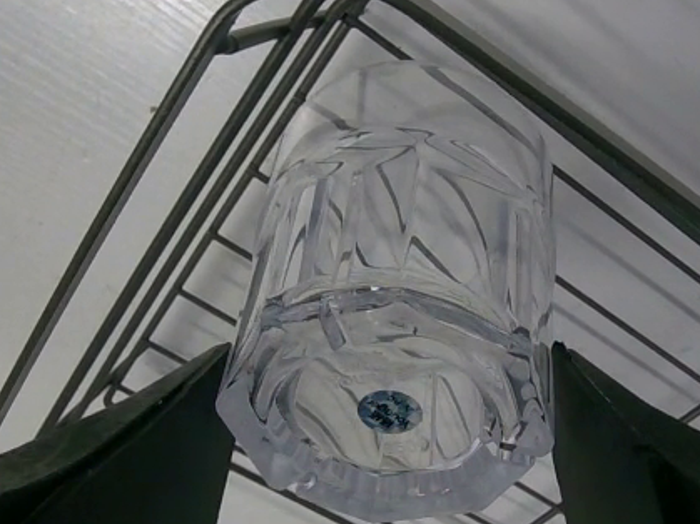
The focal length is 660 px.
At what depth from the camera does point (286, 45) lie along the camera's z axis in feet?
0.662

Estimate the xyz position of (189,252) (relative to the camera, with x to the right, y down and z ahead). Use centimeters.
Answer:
(-6.3, -0.4, 26.8)

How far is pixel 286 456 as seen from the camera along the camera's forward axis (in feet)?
0.449

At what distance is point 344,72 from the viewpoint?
8.53 inches

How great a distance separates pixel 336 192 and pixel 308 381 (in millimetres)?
39

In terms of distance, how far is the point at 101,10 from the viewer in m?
0.221

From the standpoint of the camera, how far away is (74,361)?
1.020 feet

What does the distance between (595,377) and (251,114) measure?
6.07 inches

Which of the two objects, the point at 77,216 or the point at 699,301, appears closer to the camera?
the point at 699,301

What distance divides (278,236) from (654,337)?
183mm

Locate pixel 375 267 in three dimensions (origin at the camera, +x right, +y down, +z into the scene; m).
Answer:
(0.005, 0.001, 0.119)

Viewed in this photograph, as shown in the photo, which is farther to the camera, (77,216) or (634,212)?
(77,216)

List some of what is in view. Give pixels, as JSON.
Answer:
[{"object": "clear faceted tumbler", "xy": [395, 301]}]

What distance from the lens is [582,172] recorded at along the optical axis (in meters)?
0.222

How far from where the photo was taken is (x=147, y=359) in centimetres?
30.3

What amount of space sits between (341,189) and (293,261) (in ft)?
0.064

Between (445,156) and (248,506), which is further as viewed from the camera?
(248,506)

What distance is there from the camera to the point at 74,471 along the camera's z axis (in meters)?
0.083
